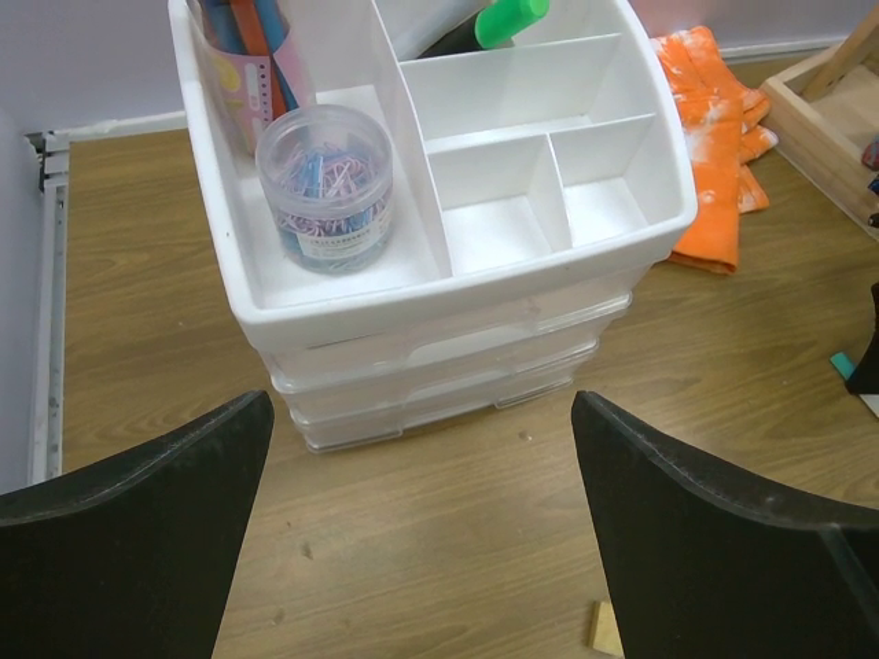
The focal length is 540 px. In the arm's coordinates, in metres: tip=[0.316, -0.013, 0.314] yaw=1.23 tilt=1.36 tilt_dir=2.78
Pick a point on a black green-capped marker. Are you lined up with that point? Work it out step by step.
Black green-capped marker: pixel (481, 35)
Where the gripper would land if it went straight down: (403, 540)
Offset right in the image ≈ 0.028 m
Offset up in the image ≈ 0.205 m
Image right, in the arm's axes = (cos(yaw), sin(yaw)) = (cos(1.23), sin(1.23)) = (0.334, 0.942)
Image up, in the arm's axes = (-sin(yaw), cos(yaw)) = (-0.942, 0.334)
Move = offset right * image right + offset up * image up = 0.028 * (0.334, 0.942) + 0.205 * (-0.942, 0.334) = (-0.184, 0.095) m
Target = tip + move = (0.316, -0.013) + (-0.184, 0.095) = (0.132, 0.082) m
Distance to move = sqrt((-0.184)^2 + 0.095^2) = 0.207 m
Lined up (within 0.02 m)? 0.207 >= 0.02, so no
